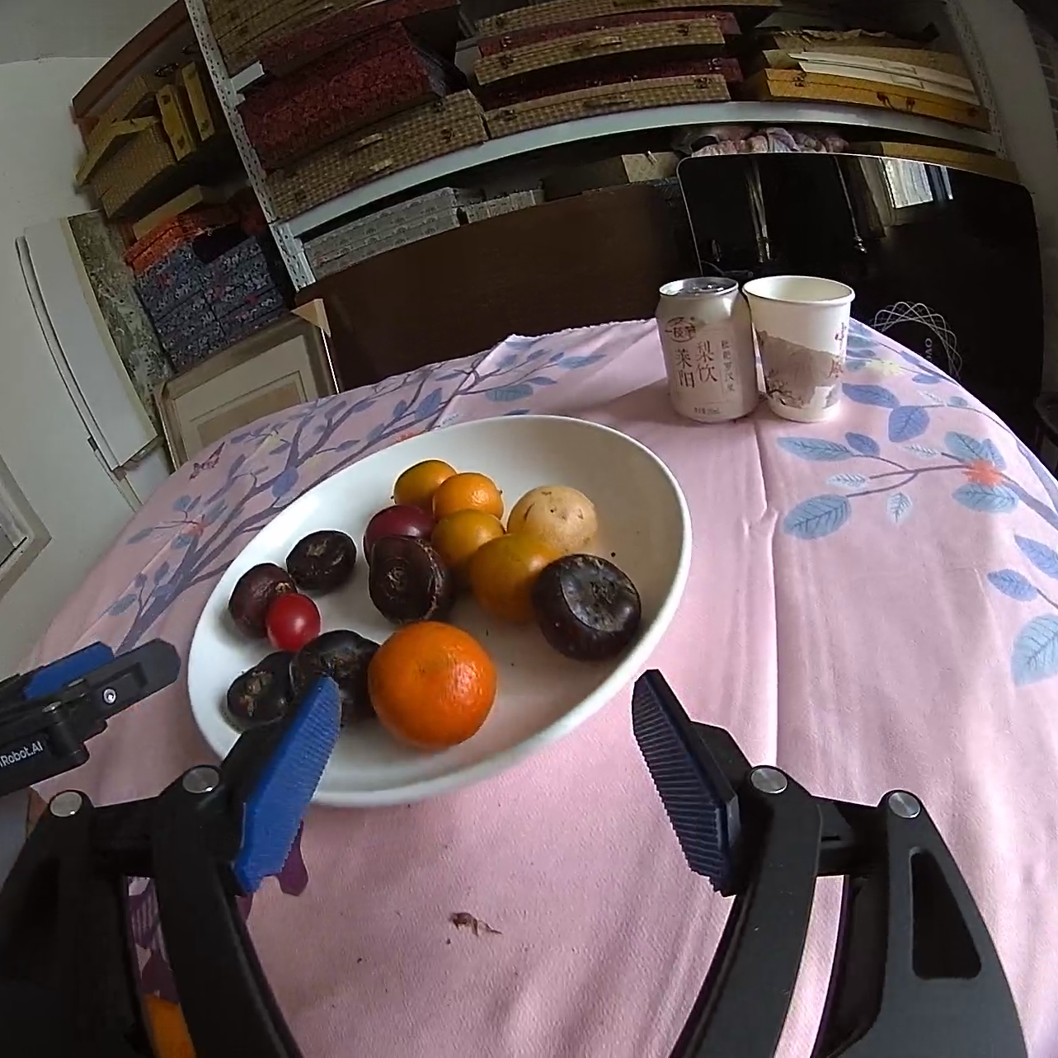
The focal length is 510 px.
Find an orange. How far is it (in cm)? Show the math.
Location: (434, 684)
Opposite edges: (386, 640), (477, 731)
Size in pixels = √((477 − 386)² + (731 − 640)²) = 129 px
Actual size ≈ 4.4 cm
Depth = focal length × actual size ÷ size in pixels = 510 × 4.4 ÷ 129 = 17.4 cm
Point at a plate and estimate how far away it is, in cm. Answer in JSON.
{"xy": [659, 481], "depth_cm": 22.8}
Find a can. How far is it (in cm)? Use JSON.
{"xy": [706, 350], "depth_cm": 27.7}
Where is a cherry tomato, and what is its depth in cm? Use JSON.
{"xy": [292, 622], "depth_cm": 23.2}
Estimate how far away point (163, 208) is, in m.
1.050
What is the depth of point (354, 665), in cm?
19.0
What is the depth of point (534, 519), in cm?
22.5
